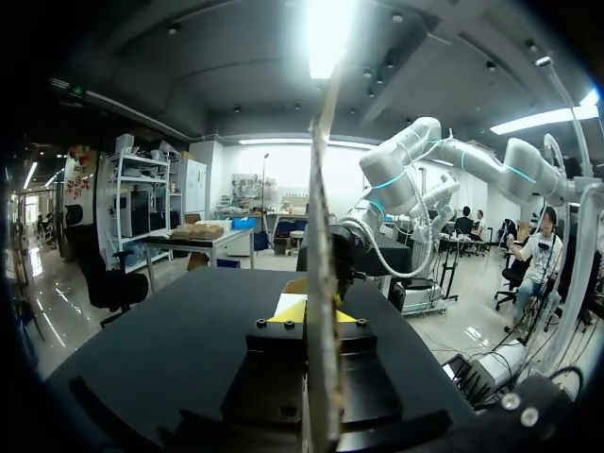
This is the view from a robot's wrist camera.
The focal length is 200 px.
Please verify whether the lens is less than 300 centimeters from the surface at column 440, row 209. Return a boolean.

True

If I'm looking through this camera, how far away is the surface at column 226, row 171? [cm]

~464.4 centimeters.

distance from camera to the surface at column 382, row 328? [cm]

~38.8 centimeters.

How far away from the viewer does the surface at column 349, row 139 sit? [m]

~4.294 meters.

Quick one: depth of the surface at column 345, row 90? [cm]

~310.3 centimeters.

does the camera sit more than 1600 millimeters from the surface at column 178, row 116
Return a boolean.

True

